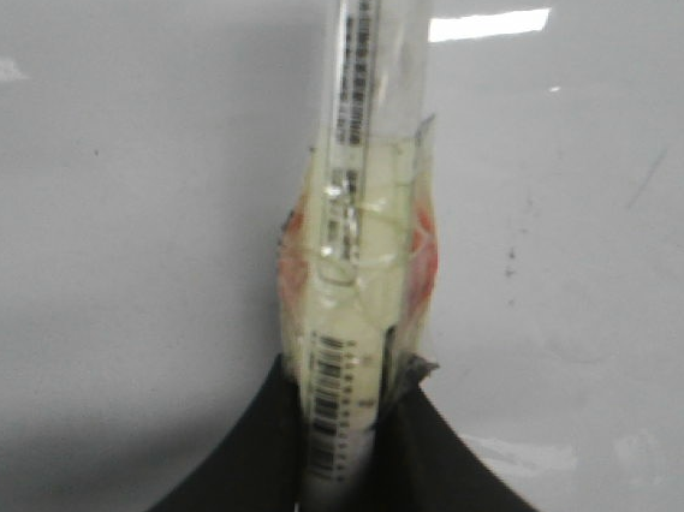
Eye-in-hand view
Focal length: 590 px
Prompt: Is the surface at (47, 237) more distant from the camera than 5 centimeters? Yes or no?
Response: yes

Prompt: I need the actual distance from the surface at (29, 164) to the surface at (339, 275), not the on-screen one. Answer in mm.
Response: Best guess: 84 millimeters.

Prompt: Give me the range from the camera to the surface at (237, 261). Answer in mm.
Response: About 139 millimeters.

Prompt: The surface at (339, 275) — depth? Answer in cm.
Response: It's 8.4 centimeters away.

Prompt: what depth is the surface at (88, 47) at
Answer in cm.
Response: The camera is 12.2 centimeters from the surface at (88, 47).

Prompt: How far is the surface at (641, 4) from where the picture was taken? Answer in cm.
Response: Looks like 12.7 centimeters.

